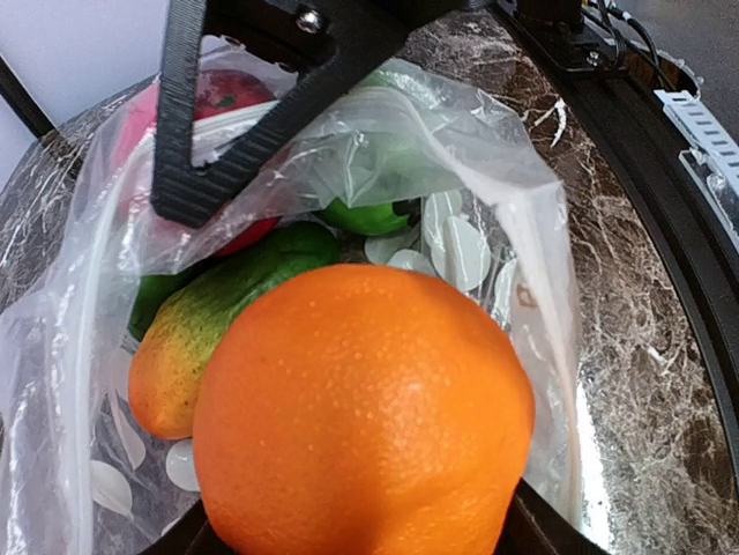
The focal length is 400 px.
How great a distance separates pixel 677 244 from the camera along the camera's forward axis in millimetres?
166

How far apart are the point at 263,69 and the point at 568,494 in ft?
0.643

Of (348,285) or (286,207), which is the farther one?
(286,207)

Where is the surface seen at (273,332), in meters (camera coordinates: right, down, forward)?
(-0.014, 0.009, 0.063)

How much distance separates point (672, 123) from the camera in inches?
8.20

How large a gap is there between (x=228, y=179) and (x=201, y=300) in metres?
0.064

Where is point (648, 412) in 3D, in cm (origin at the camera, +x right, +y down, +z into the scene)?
(12.4, 5.7, 13.2)

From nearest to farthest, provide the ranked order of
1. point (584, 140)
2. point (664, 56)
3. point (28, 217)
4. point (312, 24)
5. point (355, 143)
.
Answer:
point (312, 24) → point (355, 143) → point (584, 140) → point (664, 56) → point (28, 217)

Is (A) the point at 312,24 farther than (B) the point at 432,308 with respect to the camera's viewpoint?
Yes

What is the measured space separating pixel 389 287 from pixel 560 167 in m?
0.195

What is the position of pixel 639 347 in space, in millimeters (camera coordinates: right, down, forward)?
(127, 31, 147)

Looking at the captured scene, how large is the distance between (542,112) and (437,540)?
0.873 feet

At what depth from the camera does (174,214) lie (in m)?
0.097

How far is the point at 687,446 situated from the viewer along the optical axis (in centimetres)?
11.9

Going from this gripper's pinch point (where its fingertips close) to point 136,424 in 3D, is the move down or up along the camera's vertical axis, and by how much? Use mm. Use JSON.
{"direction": "down", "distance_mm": 25}

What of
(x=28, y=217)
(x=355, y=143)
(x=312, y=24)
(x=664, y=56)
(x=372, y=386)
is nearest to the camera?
(x=372, y=386)

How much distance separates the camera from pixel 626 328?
153 millimetres

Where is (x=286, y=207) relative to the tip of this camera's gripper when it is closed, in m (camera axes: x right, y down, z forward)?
(-0.024, -0.075, 0.022)

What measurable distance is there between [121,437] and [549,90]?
360 mm

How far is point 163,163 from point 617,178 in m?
0.231

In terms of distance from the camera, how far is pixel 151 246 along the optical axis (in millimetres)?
99

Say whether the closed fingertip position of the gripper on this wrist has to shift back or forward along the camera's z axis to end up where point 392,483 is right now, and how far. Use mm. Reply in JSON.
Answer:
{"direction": "back", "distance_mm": 42}

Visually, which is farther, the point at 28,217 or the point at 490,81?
the point at 28,217

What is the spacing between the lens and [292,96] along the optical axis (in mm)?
93

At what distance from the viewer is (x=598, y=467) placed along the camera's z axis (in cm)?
12.8

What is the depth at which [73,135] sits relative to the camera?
1.375 ft

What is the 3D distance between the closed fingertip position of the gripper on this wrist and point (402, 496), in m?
0.049
